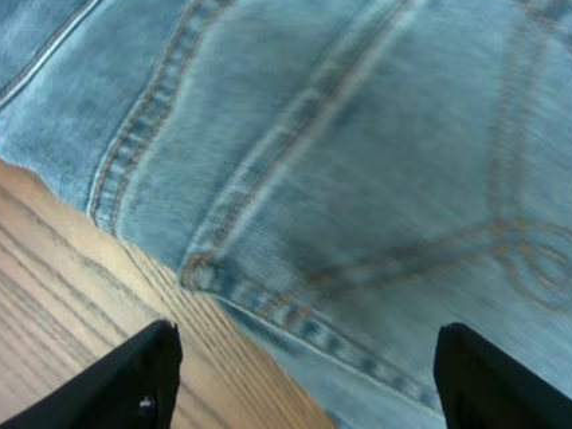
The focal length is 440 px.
* **remaining stroke from the jaw tips to the jeans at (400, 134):** 4.1 in.
* **sideways and up-down end effector shift to the jeans:** Right 1.5 in, up 0.6 in.
